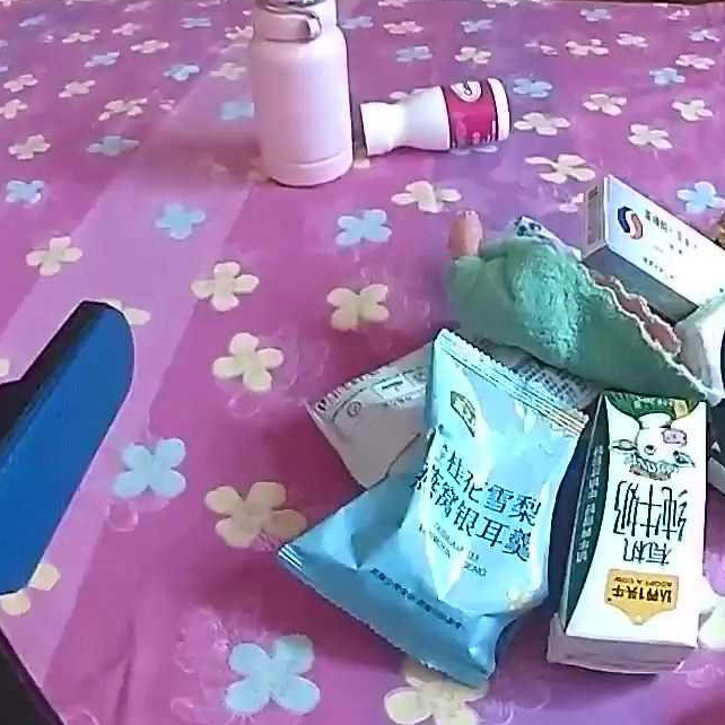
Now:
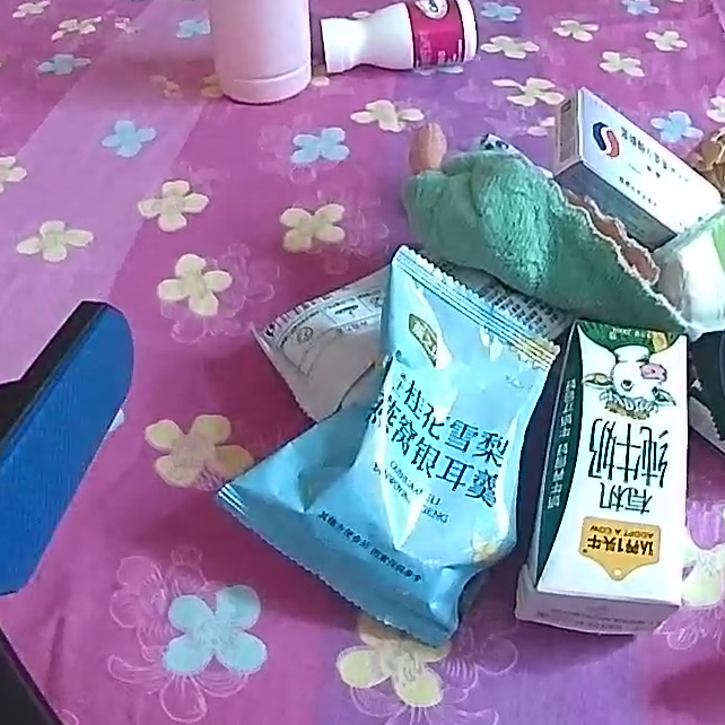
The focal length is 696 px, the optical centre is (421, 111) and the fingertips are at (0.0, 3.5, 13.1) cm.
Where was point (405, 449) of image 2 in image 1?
[448, 512]
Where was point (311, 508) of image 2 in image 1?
[363, 566]
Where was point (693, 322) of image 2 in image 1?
[713, 388]
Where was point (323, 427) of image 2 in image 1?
[373, 493]
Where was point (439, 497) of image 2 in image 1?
[478, 554]
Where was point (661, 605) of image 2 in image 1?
[678, 647]
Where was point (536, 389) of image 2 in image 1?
[567, 455]
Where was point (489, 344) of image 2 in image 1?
[523, 416]
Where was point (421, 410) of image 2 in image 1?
[462, 477]
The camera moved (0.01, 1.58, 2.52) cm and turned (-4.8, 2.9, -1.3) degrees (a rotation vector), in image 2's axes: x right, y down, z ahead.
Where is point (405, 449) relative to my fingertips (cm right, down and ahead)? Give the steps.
Same point in image 1: (448, 512)
Lens distortion: too large to triangulate
Depth: about 20.5 cm
Right of the camera: about -0.5 cm
Down from the camera: about 10.9 cm
From the fingertips = (right, down, depth) - fingertips = (-0.5, 10.9, 20.5) - (0.0, 3.5, 13.1) = (-0.5, 7.4, 7.4) cm
Between the fingers? no
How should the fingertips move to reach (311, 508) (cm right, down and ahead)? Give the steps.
Same point in image 1: (363, 566)
Lens distortion: too large to triangulate
Depth: about 18.6 cm
Right of the camera: about -3.4 cm
Down from the camera: about 12.2 cm
From the fingertips = (right, down, depth) - fingertips = (-3.4, 12.2, 18.6) - (0.0, 3.5, 13.1) = (-3.4, 8.7, 5.5) cm
Between the fingers? no
